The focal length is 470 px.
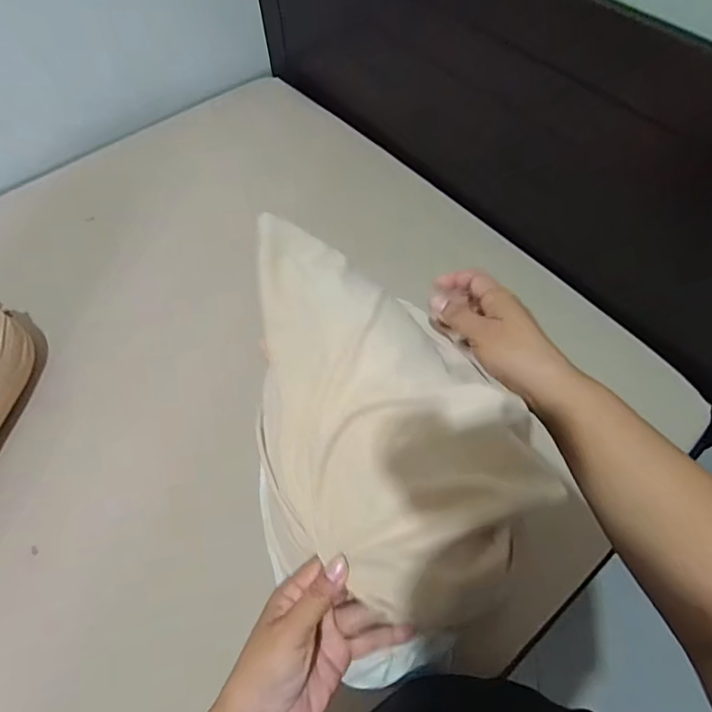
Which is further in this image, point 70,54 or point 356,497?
point 70,54

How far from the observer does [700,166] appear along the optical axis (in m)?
0.776

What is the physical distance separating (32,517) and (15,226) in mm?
818

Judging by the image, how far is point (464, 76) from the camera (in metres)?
1.023

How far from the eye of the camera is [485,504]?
27.7cm

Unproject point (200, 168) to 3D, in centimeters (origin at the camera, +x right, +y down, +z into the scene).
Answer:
(-46.5, -55.8, 140.7)

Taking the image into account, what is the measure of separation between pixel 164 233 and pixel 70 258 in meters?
0.261

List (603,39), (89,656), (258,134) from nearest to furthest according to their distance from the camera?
(603,39) < (89,656) < (258,134)

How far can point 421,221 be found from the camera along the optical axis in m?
1.328

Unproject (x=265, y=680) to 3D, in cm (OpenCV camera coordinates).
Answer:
(-5.8, 20.9, 29.6)

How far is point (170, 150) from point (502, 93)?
92.8 cm

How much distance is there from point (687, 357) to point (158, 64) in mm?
1797

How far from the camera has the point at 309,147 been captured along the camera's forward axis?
142.4cm

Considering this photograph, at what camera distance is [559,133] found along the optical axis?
92.7cm

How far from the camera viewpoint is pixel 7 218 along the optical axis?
4.113 feet

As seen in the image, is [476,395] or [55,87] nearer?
[476,395]

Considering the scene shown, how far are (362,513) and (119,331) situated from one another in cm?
98.1

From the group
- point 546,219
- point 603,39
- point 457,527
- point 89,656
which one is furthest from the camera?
point 546,219

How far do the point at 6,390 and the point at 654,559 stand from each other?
111.4 centimetres

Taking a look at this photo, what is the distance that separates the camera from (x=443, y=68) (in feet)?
3.521

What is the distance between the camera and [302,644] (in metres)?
0.304

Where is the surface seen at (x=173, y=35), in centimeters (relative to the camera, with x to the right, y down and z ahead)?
(-61.1, -107.2, 159.1)

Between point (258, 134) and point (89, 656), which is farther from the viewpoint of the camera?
point (258, 134)
